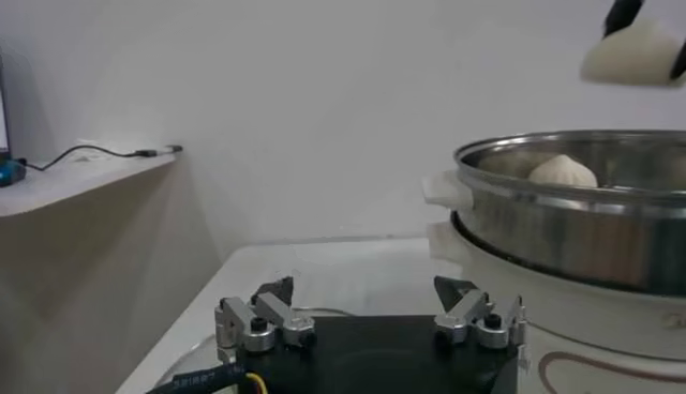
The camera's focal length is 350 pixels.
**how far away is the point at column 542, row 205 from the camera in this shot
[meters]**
0.262 meters

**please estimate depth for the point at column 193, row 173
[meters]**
0.709 meters

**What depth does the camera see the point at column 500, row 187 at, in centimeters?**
29.0 centimeters

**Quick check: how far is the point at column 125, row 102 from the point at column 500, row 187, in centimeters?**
70.2 centimeters

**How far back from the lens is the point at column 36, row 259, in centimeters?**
77.9 centimeters

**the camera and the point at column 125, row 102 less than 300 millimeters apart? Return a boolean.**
false

